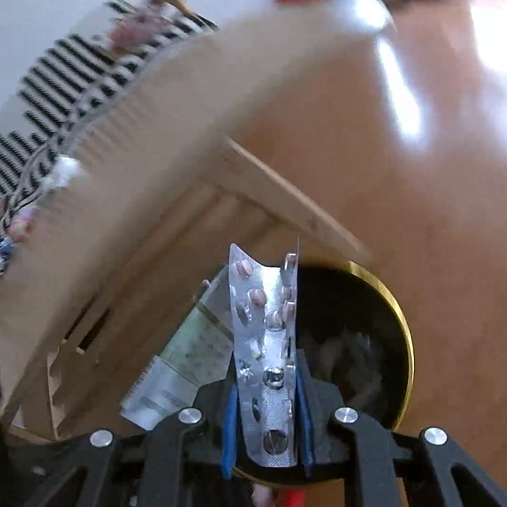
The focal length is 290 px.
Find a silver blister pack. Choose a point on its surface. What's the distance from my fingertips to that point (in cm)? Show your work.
Where the fingertips would meet: at (270, 371), depth ≈ 12.9 cm
Silver blister pack: at (266, 359), depth ≈ 9.9 cm
Forward = object depth − fingertip depth = 9.9 − 12.9 = -3.0 cm
Right of the fingertips ≈ -0.2 cm
Down from the fingertips ≈ -1.3 cm
Straight-line distance = √(forward² + right² + down²) = √((-3.0)² + (-0.2)² + (-1.3)²) = 3.3 cm
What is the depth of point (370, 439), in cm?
6.7
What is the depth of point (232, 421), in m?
0.081
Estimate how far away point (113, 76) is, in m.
0.785
